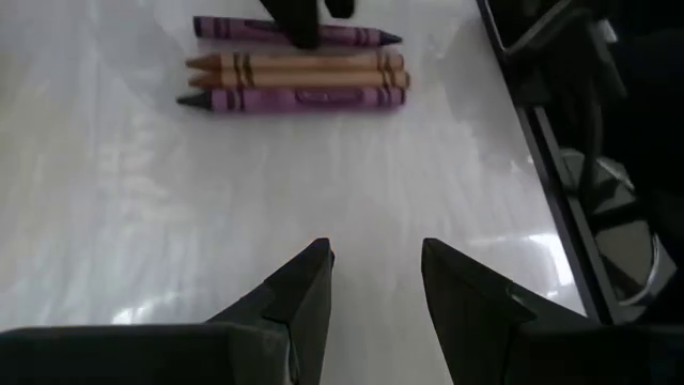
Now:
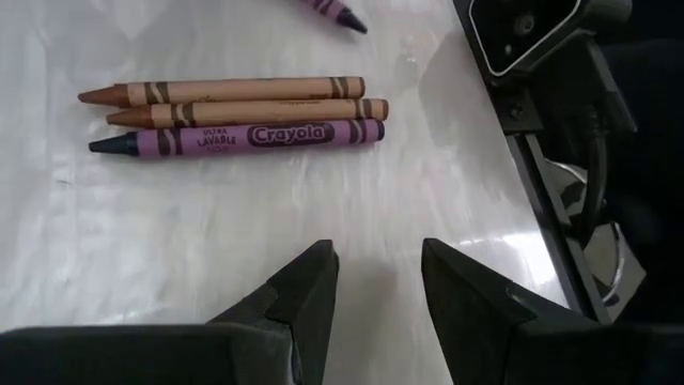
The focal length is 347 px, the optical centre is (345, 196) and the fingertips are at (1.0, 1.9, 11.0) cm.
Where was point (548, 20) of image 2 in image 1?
[551, 2]
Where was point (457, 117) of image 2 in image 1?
[473, 93]
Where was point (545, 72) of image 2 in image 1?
[552, 51]
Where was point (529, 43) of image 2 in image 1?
[534, 20]
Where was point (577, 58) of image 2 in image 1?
[577, 34]
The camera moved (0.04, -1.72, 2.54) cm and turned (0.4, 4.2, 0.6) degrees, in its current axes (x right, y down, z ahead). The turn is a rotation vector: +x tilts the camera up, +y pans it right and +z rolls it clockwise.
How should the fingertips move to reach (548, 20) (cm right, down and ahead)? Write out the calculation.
In image 1: (551, 2)
Lens distortion: small
Corrected for the turn = (551, 2) rotated by (-0.4, -4.2, -0.6) degrees = (515, 11)
Shift in x = 515 - 548 = -33 px
Pixels from centre = 515 - 345 = 170 px
Depth = (focal length * move right - pixels from centre * move ahead) / shift = (347 * 0.04 - 170 * 2.54) / (-33) = (13.88 - 431.8) / (-33) = -417.92 / (-33) = 12.7 cm
Right of the camera: about 7.6 cm
Down from the camera: about -6.5 cm
Offset = (right, down, depth) - fingertips = (7.6, -6.5, 12.7) - (1.0, 1.9, 11.0) = (6.6, -8.4, 1.7) cm
Between the fingers? no
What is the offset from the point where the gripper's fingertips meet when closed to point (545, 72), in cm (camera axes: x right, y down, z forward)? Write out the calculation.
In image 1: (552, 51)
Lens distortion: small
Corrected for the turn = (552, 51) rotated by (-0.4, -4.2, -0.6) degrees = (517, 58)
Shift in x = 517 - 545 = -28 px
Pixels from centre = 517 - 345 = 172 px
Depth = (focal length * move right - pixels from centre * move ahead) / shift = (347 * 0.04 - 172 * 2.54) / (-28) = (13.88 - 436.88) / (-28) = -423 / (-28) = 15.1 cm
Right of the camera = (x - centre x) * depth / focal length = (545 - 345) * 15.1 / 347 = 8.7 cm
Down from the camera = (y - centre y) * depth / focal length = (72 - 196) * 15.1 / 347 = -5.4 cm
Offset = (right, down, depth) - fingertips = (8.7, -5.4, 15.1) - (1.0, 1.9, 11.0) = (7.7, -7.3, 4.1) cm
Between the fingers? no
